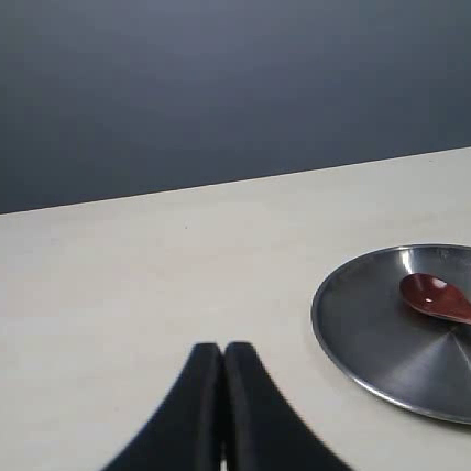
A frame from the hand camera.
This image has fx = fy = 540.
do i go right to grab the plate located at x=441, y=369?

yes

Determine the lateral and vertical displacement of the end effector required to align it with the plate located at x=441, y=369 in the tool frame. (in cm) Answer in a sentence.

Aligning the claw with the plate located at x=441, y=369 in the gripper's frame takes 15.0 centimetres to the right and 13.7 centimetres down.

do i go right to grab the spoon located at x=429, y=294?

yes

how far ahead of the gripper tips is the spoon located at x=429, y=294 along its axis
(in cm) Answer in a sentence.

Looking down the gripper's axis, the fingertips are behind the spoon located at x=429, y=294 by 28.1 centimetres.

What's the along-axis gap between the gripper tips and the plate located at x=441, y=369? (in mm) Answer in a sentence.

The along-axis distance from the fingertips to the plate located at x=441, y=369 works out to 210 millimetres.

